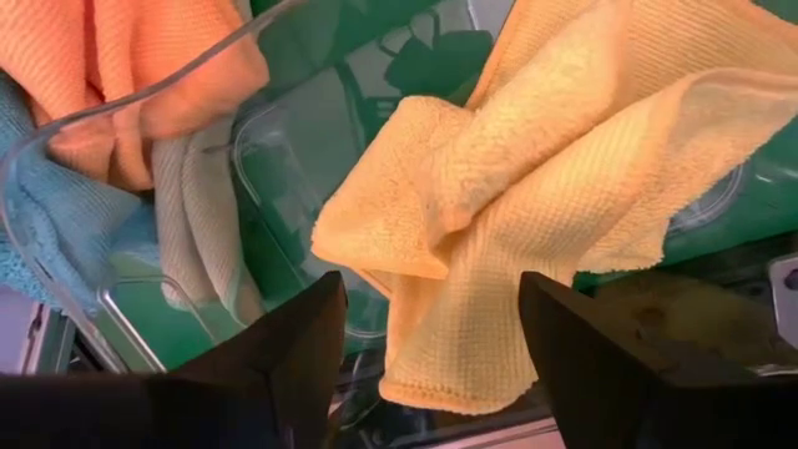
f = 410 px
How far is the orange towel at pixel (87,49) from the end effector fingertips?
1. 32.7 cm 2. 15.3 cm

2.

